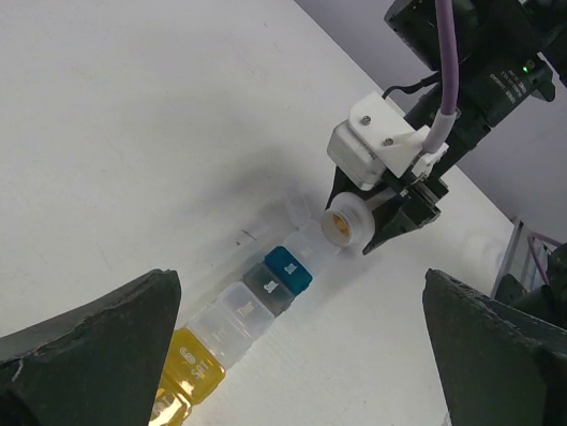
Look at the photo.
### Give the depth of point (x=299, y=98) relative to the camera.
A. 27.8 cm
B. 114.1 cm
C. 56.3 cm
C

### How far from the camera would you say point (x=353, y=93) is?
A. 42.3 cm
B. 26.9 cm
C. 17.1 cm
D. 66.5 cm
D

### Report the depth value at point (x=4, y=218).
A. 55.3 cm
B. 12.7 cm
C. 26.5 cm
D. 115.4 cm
C

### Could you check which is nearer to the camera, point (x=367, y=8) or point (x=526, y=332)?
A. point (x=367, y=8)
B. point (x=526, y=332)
B

